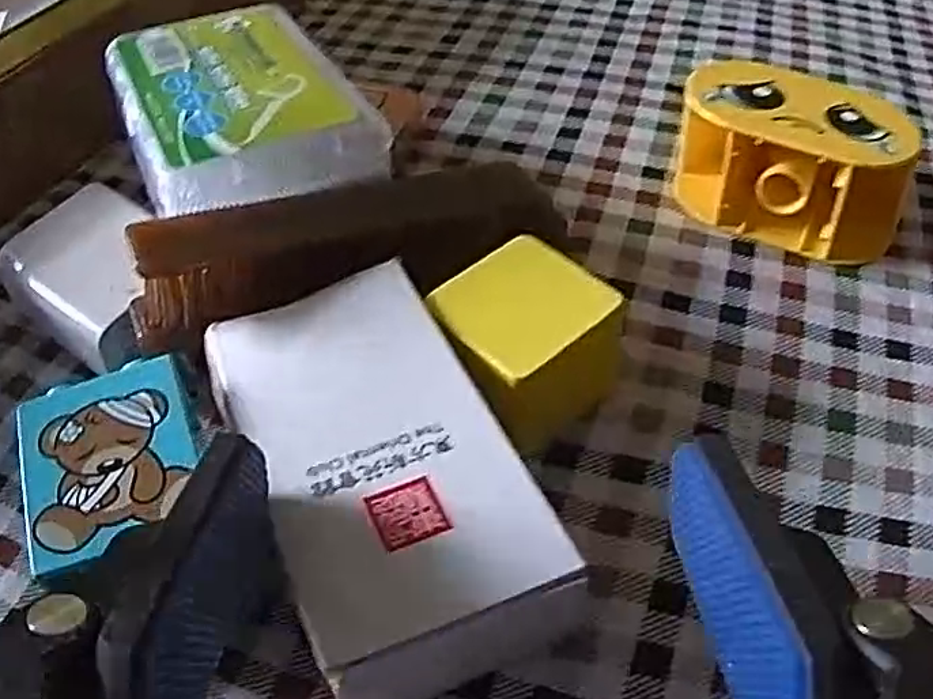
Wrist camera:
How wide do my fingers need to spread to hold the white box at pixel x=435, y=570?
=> The real-world width of the white box at pixel x=435, y=570 is close to 38mm.
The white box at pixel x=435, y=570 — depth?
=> The white box at pixel x=435, y=570 is at a depth of 112mm.
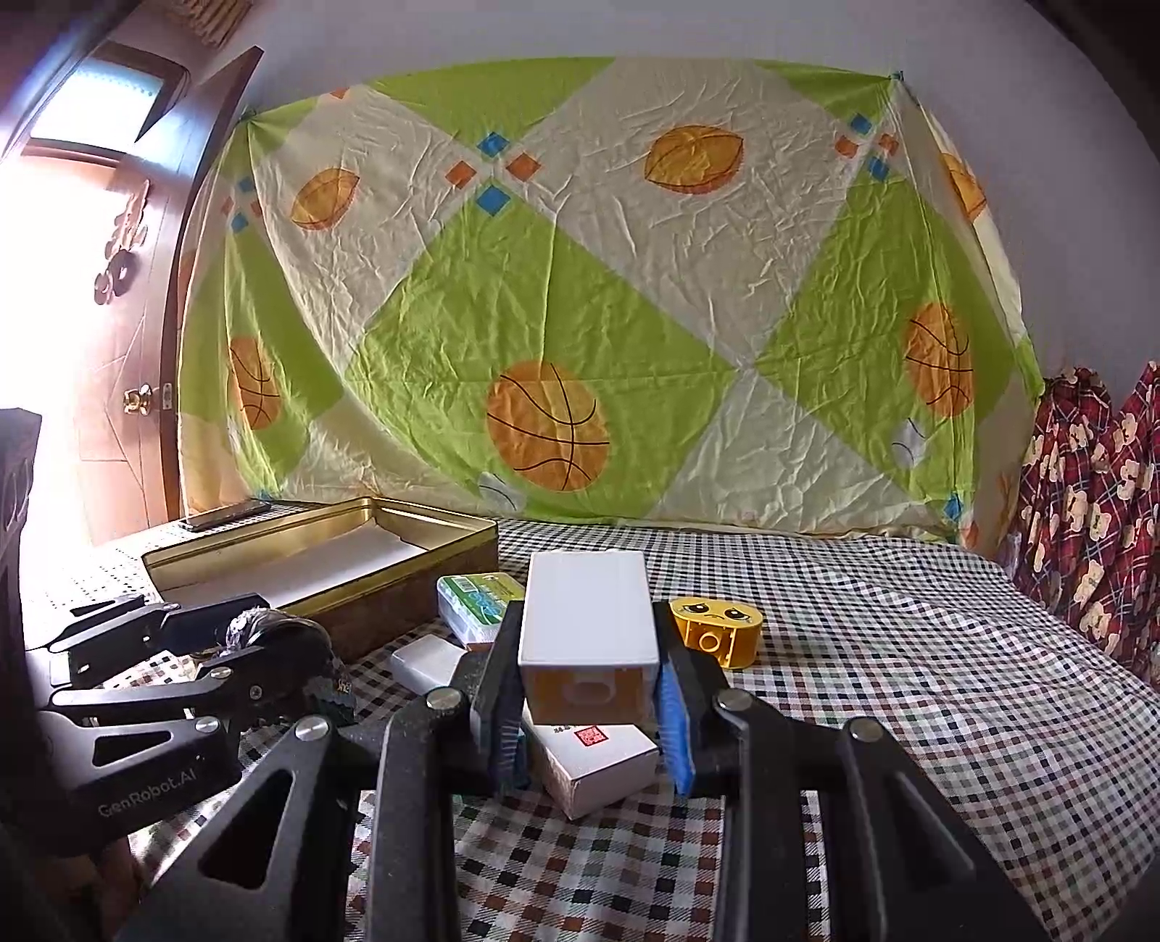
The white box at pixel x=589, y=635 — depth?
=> The white box at pixel x=589, y=635 is at a depth of 97mm.
